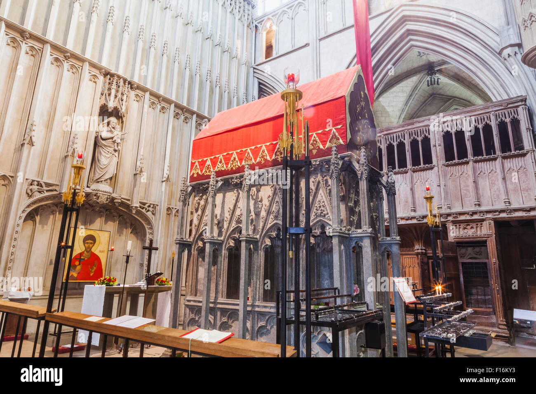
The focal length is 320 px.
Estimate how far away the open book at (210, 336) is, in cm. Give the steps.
Edges: (180, 336), (233, 334)
Physical size ≈ 35.8 cm
Size in pixels = √((233 - 180)² + (336 - 334)²) = 53 px
Depth = focal length × physical size / size in pixels = 320 × 35.8 / 53 = 216.2 cm
